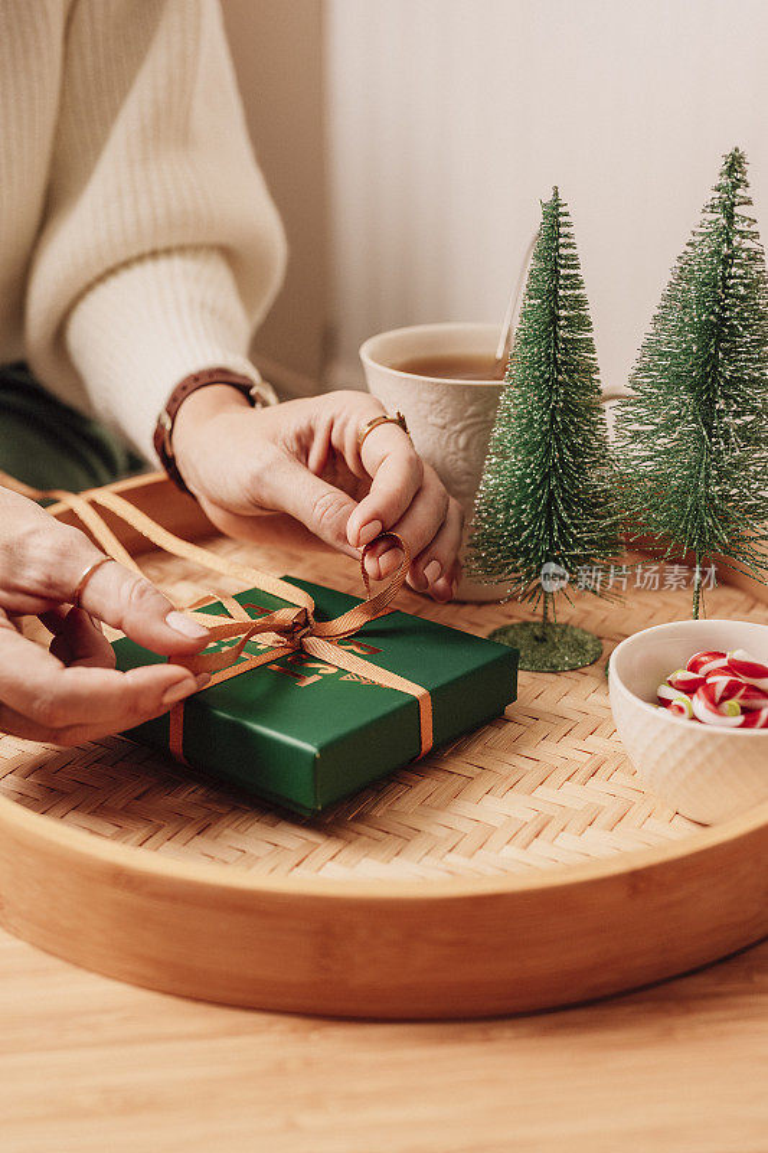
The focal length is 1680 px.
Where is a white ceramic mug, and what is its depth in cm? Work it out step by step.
Location: (441, 408)
Endpoints: (418, 325), (499, 598)
Size in pixels = √((499 − 418)² + (598 − 325)²) = 285 px
Physical size ≈ 11.6 cm
Distance = focal length × physical size ÷ size in pixels = 1680 × 11.6 ÷ 285 = 68.4 cm
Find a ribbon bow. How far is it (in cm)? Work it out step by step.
Location: (301, 639)
Endpoints: (177, 659), (388, 610)
Size in pixels = √((388 − 177)² + (659 − 610)²) = 217 px
Physical size ≈ 7.5 cm
Distance = focal length × physical size ÷ size in pixels = 1680 × 7.5 ÷ 217 = 58.1 cm
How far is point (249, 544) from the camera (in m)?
0.75
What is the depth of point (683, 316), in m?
0.59
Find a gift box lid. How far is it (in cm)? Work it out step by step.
Location: (333, 706)
Endpoints: (131, 735), (515, 669)
Size in pixels = √((515 − 131)² + (735 − 669)²) = 390 px
Physical size ≈ 12.7 cm
Distance = focal length × physical size ÷ size in pixels = 1680 × 12.7 ÷ 390 = 54.7 cm
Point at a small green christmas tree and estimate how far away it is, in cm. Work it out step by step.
Location: (546, 457)
Endpoints: (538, 669), (555, 189)
Size in pixels = √((555 − 538)² + (669 − 189)²) = 480 px
Physical size ≈ 17.9 cm
Distance = focal length × physical size ÷ size in pixels = 1680 × 17.9 ÷ 480 = 62.6 cm
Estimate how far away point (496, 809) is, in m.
0.55
